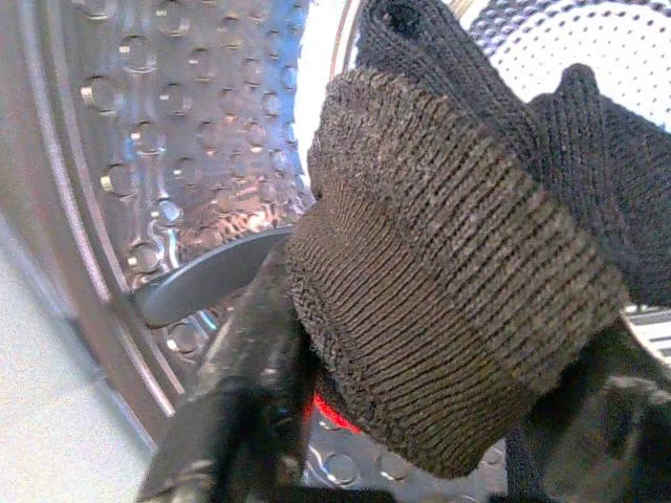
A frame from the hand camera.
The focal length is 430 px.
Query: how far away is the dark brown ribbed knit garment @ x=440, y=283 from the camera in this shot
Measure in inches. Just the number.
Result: 2.2
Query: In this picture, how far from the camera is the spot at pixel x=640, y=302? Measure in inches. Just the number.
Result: 2.7
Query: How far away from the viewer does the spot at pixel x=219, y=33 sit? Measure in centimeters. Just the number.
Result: 33.4
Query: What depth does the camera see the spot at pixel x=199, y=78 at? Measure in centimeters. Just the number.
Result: 33.2
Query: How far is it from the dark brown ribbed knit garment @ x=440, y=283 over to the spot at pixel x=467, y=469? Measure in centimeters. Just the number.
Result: 2.9
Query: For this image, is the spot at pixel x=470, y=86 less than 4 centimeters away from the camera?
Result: No.
